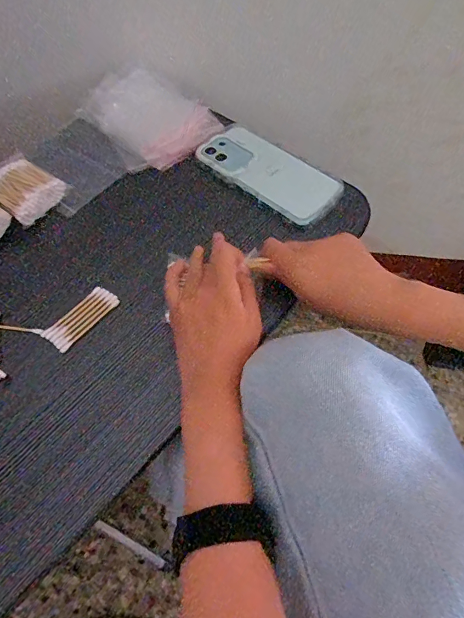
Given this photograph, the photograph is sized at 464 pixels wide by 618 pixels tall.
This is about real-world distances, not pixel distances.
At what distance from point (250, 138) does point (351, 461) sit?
1.232ft

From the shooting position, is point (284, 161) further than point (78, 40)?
No

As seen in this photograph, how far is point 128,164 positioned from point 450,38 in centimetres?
40.4

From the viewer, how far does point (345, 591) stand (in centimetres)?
24.6

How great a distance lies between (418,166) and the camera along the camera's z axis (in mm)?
619

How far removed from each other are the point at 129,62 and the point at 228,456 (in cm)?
49.8

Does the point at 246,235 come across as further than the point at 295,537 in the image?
Yes

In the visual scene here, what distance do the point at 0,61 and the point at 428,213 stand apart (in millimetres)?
658

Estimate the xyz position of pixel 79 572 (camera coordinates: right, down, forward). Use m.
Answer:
(-0.268, 0.463, 0.703)

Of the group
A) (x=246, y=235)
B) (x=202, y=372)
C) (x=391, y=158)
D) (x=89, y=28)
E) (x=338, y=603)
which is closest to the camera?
(x=338, y=603)

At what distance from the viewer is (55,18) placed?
1.551 ft

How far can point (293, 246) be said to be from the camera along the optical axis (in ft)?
1.18

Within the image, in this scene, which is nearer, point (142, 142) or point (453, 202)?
point (142, 142)

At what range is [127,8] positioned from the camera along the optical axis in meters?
0.48

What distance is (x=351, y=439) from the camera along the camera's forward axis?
25.0cm

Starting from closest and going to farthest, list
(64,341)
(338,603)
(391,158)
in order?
1. (338,603)
2. (64,341)
3. (391,158)

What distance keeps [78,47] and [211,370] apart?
1.476 ft

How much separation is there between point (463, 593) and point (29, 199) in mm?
485

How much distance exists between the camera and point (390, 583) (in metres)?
0.23

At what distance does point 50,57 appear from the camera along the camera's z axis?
0.50m

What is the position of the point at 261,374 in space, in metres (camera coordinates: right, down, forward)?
(0.021, 0.047, 0.286)

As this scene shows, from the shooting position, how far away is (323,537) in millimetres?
254

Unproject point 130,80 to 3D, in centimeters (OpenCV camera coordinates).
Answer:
(-13.1, -29.4, 51.5)
